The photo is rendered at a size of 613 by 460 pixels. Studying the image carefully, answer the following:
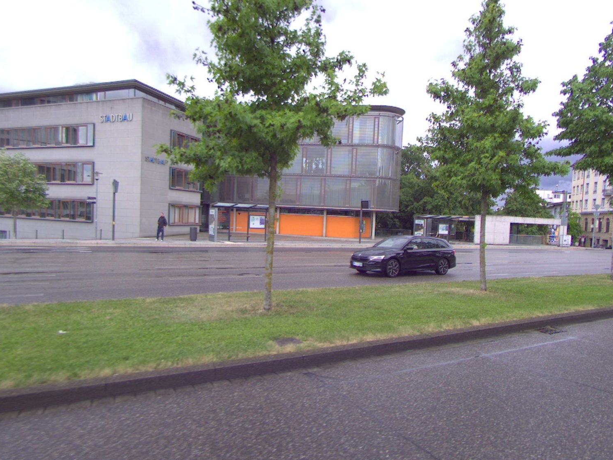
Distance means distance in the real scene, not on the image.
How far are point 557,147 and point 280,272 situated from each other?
1051 centimetres

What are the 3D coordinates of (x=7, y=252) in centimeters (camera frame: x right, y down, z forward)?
(-1307, 93, 1747)

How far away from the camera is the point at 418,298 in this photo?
809cm

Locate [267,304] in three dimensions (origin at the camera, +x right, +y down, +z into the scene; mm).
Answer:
(-682, 1227, 6931)

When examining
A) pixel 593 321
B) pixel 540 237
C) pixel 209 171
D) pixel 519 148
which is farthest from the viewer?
pixel 540 237

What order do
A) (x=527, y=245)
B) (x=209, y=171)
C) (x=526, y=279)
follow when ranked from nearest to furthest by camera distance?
(x=209, y=171)
(x=526, y=279)
(x=527, y=245)

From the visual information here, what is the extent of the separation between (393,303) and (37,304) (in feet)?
20.7

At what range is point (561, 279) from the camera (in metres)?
12.5

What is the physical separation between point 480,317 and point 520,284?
18.0ft

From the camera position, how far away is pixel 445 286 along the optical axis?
10092 millimetres

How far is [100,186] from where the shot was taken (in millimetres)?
34920

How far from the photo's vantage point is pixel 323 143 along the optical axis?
6.76m

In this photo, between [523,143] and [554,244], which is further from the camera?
[554,244]

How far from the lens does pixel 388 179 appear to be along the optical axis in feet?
144

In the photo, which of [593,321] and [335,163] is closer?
[593,321]

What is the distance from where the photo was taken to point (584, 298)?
871 cm

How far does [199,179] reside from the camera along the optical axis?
268 inches

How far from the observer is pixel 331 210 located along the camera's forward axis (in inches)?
2034

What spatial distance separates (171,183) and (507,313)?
39278mm

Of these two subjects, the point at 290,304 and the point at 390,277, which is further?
the point at 390,277

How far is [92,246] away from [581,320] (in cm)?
2178

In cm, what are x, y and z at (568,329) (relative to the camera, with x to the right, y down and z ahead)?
(426, 155, 659)

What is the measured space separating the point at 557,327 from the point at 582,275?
333 inches
